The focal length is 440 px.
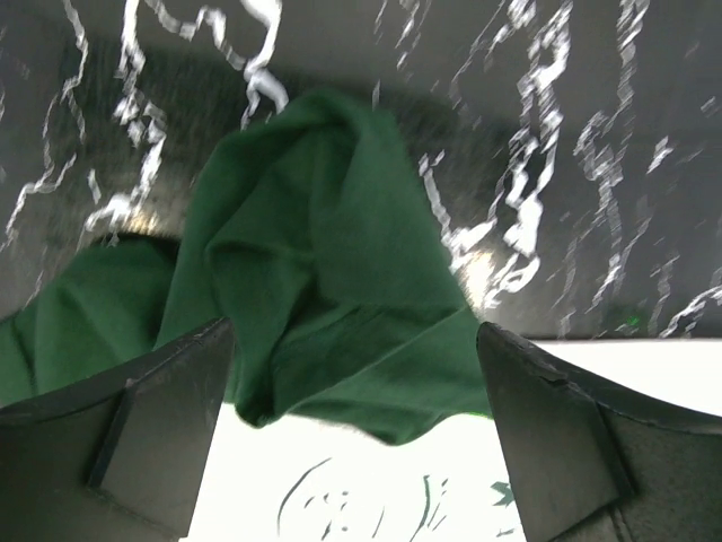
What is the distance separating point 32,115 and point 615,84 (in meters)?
0.26

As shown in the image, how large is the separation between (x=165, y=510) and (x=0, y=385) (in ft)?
0.48

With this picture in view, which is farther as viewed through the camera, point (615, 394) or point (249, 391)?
point (249, 391)

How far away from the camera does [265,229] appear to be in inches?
6.84

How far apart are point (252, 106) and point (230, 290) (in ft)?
0.26

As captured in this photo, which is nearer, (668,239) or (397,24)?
(397,24)

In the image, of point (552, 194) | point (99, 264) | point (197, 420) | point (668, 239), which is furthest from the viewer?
point (668, 239)

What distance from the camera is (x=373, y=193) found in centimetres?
16.0

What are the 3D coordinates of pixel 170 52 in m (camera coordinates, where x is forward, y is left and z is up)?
(0.174, 0.077, 0.089)

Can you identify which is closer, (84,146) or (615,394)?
(615,394)

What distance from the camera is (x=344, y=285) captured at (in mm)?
162

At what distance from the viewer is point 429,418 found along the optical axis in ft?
0.72

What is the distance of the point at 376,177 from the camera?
0.16 meters

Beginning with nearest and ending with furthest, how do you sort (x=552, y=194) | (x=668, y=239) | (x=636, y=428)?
(x=636, y=428) < (x=552, y=194) < (x=668, y=239)

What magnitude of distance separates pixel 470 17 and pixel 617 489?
0.19 meters

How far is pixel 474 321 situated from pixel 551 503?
123 millimetres

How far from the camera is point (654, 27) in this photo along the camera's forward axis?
213 mm

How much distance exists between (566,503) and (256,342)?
0.412 ft

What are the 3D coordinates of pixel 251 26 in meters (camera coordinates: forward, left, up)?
(0.177, 0.045, 0.101)

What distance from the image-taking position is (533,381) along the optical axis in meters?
0.10

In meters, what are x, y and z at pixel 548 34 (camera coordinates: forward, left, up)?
(0.203, -0.087, 0.112)

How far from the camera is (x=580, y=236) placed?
0.24 meters

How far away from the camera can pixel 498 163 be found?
21.6cm
